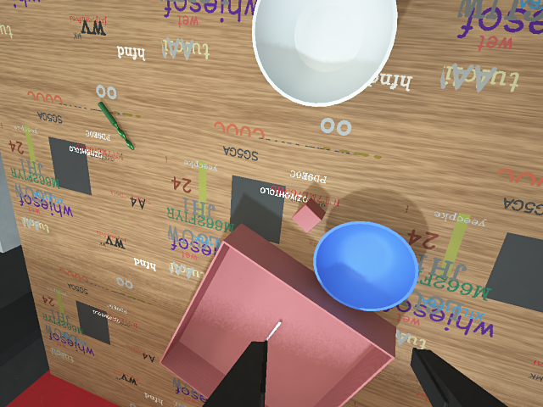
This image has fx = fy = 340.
Q: Which sits in front relative to the camera, the bin at (301, 341) or the bowl at (366, 265)?
A: The bowl
Q: How far is the spot at (195, 268) located from the bin at (301, 341), in cm?
A: About 17.8cm
Q: Estimate the camera's range to the spot at (69, 85). Measure in cm.
A: About 45.6cm
Q: What's the distance from my viewpoint to the spot at (195, 268), in cm?
A: About 49.1cm
Q: Is the spot at (506, 321) at a shallower depth than the spot at (42, 26)? Reply YES or NO.
A: YES
